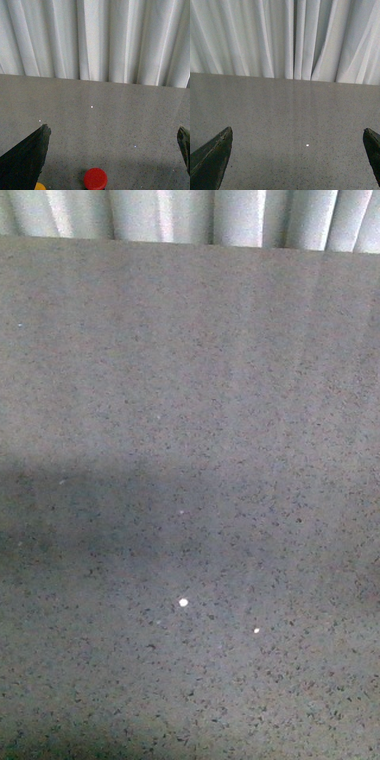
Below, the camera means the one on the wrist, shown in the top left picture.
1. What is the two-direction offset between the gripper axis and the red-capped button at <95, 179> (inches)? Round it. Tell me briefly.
Shift it 0 in left and 7 in down.
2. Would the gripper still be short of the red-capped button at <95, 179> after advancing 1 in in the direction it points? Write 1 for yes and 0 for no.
1
